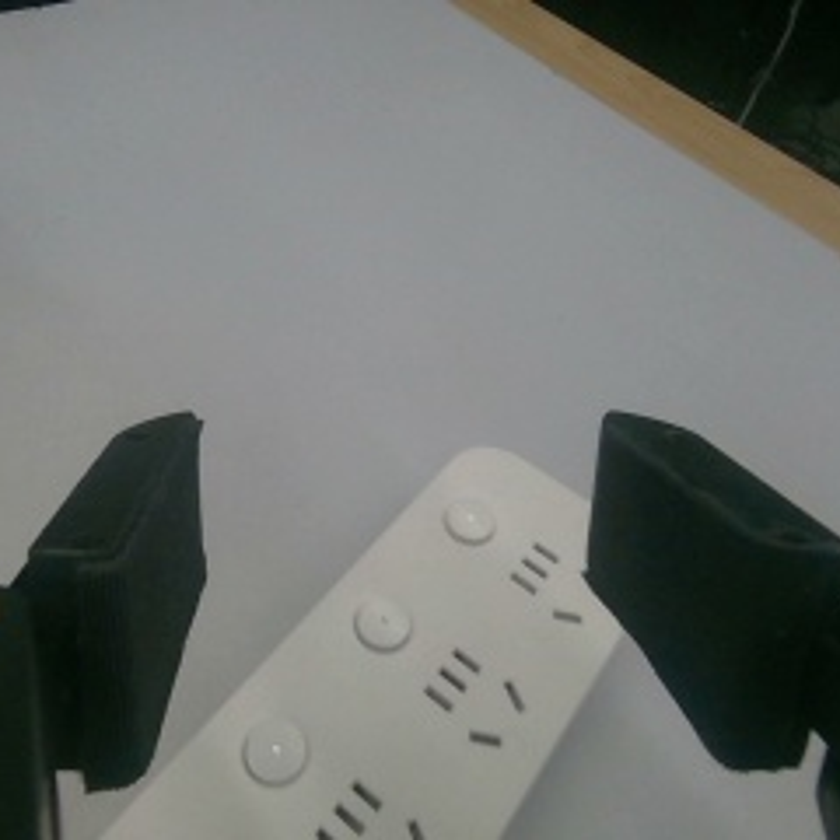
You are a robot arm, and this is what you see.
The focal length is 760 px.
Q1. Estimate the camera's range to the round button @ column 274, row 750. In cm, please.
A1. 18cm

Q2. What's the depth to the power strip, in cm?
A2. 18cm

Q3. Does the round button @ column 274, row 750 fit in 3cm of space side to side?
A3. yes

